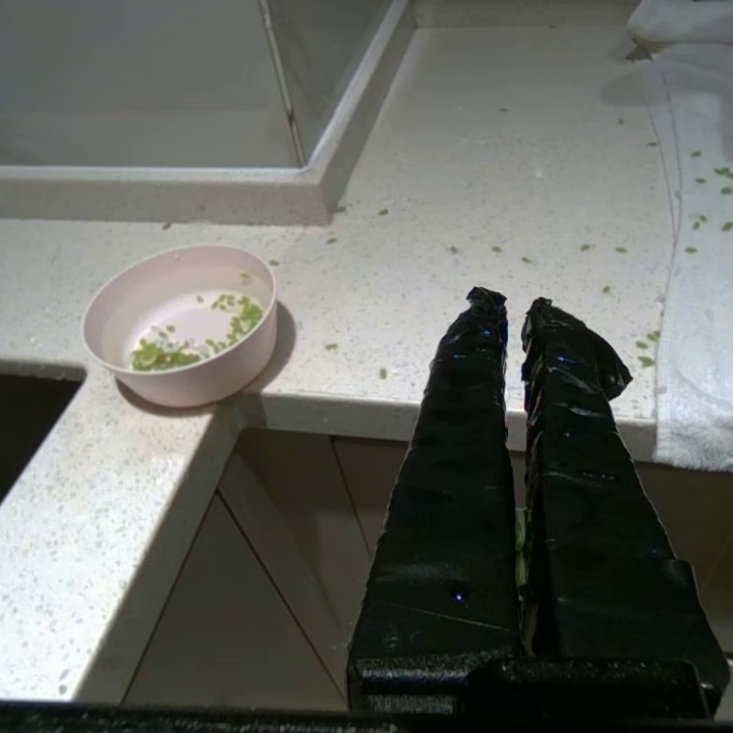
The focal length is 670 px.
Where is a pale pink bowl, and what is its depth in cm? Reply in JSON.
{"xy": [164, 291], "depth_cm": 43.3}
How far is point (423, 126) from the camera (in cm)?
62.3
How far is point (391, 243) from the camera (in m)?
0.502
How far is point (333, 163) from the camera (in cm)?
52.7
